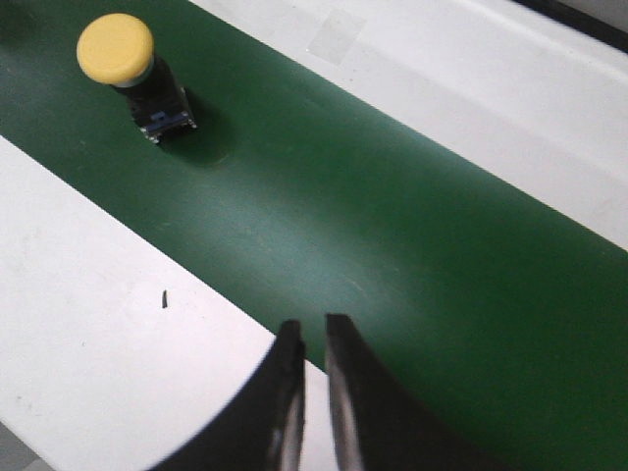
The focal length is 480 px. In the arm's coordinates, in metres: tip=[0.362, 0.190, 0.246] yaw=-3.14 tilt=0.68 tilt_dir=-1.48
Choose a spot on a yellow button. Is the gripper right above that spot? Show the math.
Yellow button: pixel (114, 48)
Spot straight below the gripper: (341, 372)
Offset right in the image ≈ -0.099 m
Offset up in the image ≈ 0.143 m
Image right, in the arm's axes = (cos(yaw), sin(yaw)) = (cos(-3.14), sin(-3.14)) = (-1.000, -0.002)
Image up, in the arm's axes = (-sin(yaw), cos(yaw)) = (0.002, -1.000)
Move = offset right × image right + offset up × image up = -0.099 × (-1.000, -0.002) + 0.143 × (0.002, -1.000) = (0.099, -0.143) m
New position = tip + move = (0.362, 0.190) + (0.099, -0.143) = (0.461, 0.047) m
Distance to move = √(0.099² + (-0.143)²) = 0.174 m
Lined up (within 0.02 m)? 0.174 ≥ 0.02, so no
